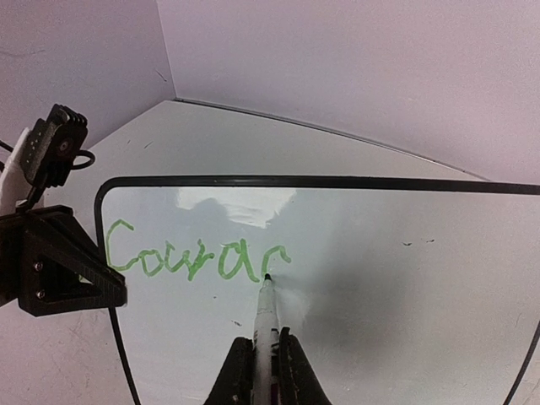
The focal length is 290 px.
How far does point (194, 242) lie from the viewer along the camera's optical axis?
0.146 meters

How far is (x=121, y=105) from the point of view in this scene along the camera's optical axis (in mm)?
644

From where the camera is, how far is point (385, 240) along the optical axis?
0.427 feet

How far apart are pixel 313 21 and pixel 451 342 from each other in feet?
1.721

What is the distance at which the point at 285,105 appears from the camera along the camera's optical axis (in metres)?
0.614

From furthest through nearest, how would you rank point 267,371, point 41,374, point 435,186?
point 41,374
point 435,186
point 267,371

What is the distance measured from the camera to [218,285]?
147mm

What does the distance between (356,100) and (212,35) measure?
1.184 feet

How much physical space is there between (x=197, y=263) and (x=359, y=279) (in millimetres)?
84

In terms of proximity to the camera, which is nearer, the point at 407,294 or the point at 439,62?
the point at 407,294

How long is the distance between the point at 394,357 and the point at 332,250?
80 millimetres

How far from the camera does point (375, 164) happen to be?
0.458m

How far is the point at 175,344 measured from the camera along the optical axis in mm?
159

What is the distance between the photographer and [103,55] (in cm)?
54.3

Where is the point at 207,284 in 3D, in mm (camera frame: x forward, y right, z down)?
(148, -29, 43)

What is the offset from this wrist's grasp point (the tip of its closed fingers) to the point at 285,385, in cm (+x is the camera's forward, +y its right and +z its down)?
(-2.7, 0.4, -0.3)

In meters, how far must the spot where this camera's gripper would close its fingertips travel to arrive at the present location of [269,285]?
0.045

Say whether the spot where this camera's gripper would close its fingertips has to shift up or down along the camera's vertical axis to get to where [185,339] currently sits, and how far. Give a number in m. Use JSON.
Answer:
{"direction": "down", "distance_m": 0.030}

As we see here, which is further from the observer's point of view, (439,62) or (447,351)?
(439,62)

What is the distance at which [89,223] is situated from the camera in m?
0.405

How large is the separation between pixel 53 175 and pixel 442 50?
0.526 m

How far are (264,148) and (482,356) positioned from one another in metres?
0.450

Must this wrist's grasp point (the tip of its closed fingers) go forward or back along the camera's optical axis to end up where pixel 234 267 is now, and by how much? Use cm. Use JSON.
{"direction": "forward", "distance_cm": 5.0}

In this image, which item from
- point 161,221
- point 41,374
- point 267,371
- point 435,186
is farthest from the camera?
point 41,374

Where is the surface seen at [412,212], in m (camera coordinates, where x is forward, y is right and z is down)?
(0.126, 0.070, 0.004)

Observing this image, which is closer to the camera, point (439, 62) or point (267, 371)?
point (267, 371)

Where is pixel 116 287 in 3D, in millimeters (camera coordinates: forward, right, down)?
(157, -89, 51)
